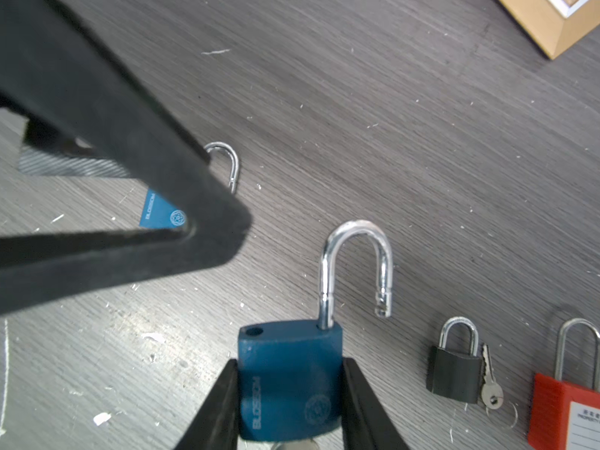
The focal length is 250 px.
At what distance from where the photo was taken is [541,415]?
0.174 metres

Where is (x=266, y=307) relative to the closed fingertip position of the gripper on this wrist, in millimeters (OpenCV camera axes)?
(-20, 5, 89)

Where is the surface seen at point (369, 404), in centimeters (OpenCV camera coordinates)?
(1.9, 4.6, 6.9)

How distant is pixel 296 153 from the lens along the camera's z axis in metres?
0.199

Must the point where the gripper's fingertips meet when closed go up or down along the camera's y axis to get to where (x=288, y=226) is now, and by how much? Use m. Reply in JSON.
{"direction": "up", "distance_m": 0.050}

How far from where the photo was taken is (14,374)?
169 mm

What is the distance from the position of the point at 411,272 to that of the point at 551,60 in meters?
0.205

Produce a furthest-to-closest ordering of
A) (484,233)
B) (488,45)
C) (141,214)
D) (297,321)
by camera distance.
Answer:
(488,45) → (484,233) → (141,214) → (297,321)

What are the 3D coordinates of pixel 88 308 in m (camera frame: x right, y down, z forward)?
(-0.154, 0.057, 0.177)

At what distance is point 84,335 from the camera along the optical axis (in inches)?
6.87

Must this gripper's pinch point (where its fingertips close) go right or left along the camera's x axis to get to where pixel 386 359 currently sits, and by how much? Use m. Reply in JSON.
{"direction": "right", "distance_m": 0.066}

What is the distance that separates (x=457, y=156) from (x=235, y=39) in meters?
0.201

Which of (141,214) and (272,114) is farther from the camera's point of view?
(272,114)

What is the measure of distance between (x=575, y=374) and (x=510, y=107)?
0.192 metres

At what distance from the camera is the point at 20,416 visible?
166 millimetres

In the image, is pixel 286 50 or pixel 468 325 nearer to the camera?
pixel 468 325

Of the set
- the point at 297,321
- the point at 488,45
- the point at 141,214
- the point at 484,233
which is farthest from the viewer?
the point at 488,45

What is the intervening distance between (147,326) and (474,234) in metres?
0.251

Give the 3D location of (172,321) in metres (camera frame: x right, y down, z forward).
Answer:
(-0.093, 0.065, 0.178)

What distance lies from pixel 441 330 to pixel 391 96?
17.1cm

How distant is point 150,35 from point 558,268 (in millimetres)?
366

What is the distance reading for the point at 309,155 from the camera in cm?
19.9

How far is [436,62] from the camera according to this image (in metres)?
0.214

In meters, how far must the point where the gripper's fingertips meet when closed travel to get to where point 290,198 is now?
0.122

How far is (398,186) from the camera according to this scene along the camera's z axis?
199mm

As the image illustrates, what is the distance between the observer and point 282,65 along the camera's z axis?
20.8 centimetres

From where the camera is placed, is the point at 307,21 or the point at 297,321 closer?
the point at 297,321
